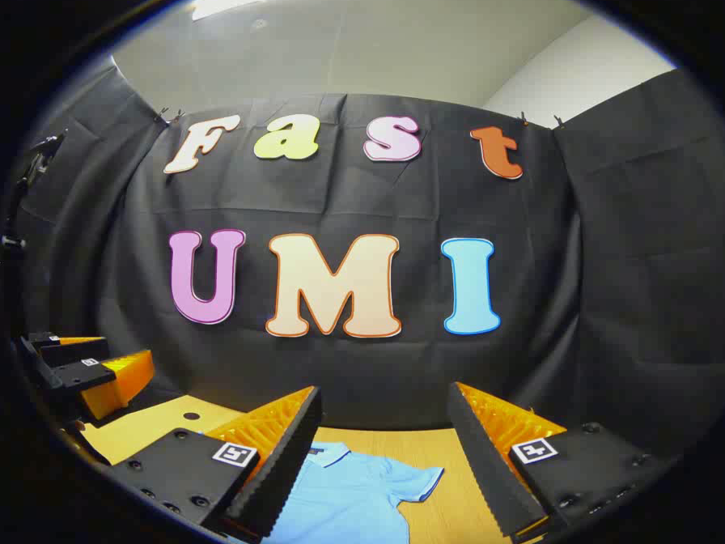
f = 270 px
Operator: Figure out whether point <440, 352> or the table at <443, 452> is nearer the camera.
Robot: table at <443, 452>
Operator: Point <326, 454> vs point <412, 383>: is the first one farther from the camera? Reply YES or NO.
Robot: NO
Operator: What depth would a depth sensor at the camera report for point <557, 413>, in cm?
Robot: 58.6
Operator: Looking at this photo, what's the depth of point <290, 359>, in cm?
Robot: 63.5
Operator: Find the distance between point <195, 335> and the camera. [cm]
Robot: 60.2
